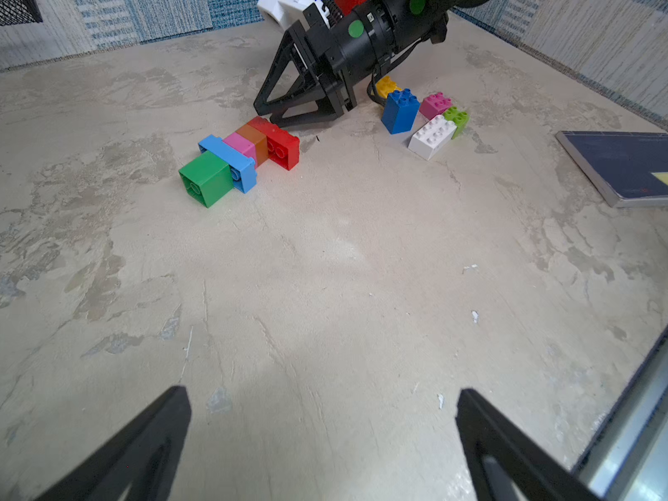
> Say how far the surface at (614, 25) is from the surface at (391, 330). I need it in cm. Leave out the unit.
66.2
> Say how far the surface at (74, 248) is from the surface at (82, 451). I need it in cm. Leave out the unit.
16.1
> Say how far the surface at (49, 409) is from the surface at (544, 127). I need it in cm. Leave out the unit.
62.6
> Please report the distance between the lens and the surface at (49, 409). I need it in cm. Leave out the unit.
18.9
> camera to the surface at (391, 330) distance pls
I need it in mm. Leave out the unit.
242
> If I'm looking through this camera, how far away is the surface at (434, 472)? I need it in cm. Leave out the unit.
19.5
